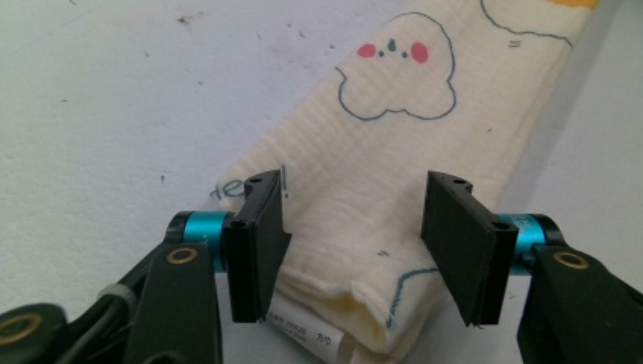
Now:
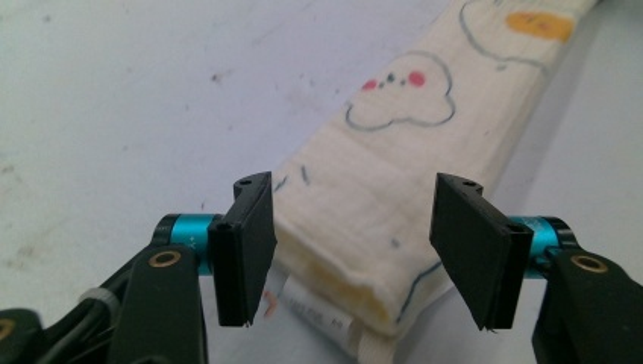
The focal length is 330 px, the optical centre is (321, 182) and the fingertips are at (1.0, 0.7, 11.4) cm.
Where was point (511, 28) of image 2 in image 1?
out of view
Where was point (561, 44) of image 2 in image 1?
[588, 14]
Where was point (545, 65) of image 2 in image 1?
[567, 40]
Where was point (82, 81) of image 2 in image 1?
[7, 10]
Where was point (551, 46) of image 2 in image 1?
[575, 16]
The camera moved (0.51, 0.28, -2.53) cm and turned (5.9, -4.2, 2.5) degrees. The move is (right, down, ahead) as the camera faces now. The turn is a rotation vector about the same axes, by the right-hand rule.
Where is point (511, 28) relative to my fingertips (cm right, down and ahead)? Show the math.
In image 1: out of view, so can't triangulate
Depth ≈ 18.3 cm
Right of the camera ≈ 10.7 cm
Down from the camera ≈ -8.6 cm
Offset = (right, down, depth) - fingertips = (10.7, -8.6, 18.3) - (1.0, 0.7, 11.4) = (9.7, -9.3, 6.9) cm
Between the fingers? no
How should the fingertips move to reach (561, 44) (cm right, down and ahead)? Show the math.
In image 1: (588, 14)
Lens distortion: small
With the camera's turn undone = (588, 14) rotated by (-5.9, 4.2, -2.5) degrees = (609, 34)
Shift in x = 609 - 561 = 48 px
Pixels from centre = 609 - 321 = 288 px
Depth = (focal length * move right - pixels from centre * move ahead) / shift = (330 * 0.51 - 288 * (-2.53)) / 48 = (168.3 - (-728.64)) / 48 = 896.94 / 48 = 18.7 cm
Right of the camera ≈ 13.8 cm
Down from the camera ≈ -7.9 cm
Offset = (right, down, depth) - fingertips = (13.8, -7.9, 18.7) - (1.0, 0.7, 11.4) = (12.8, -8.6, 7.3) cm
Between the fingers? no
